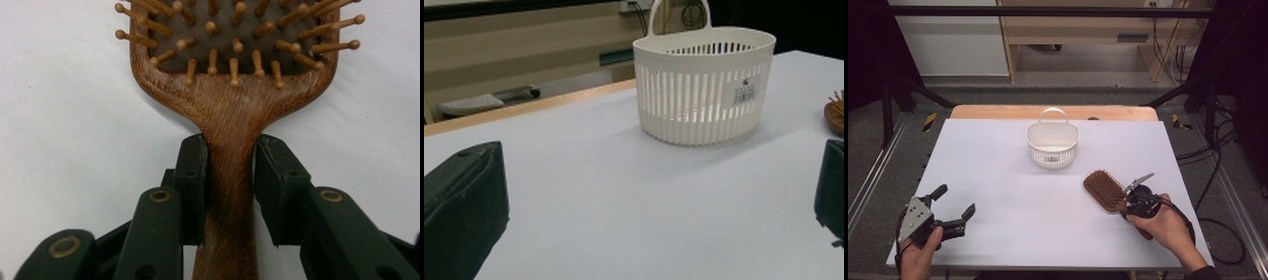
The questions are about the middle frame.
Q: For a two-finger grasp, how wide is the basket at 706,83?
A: approximately 143 mm
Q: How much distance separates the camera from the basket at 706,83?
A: approximately 322 mm
